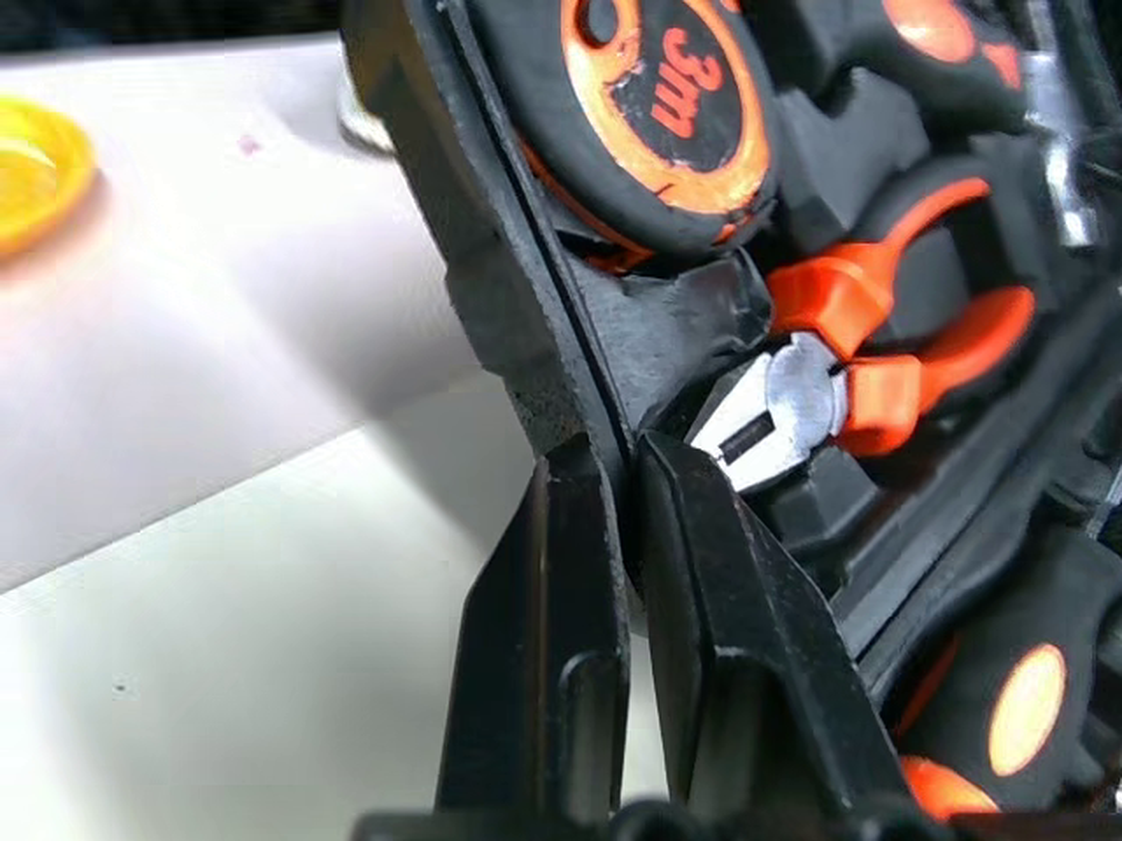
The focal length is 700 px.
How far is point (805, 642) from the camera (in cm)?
6.3
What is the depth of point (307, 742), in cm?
12.8
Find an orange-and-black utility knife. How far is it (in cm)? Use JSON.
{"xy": [637, 100], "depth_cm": 10.1}
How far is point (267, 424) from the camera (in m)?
0.186
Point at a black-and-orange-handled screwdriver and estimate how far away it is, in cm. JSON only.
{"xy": [991, 726], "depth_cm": 11.6}
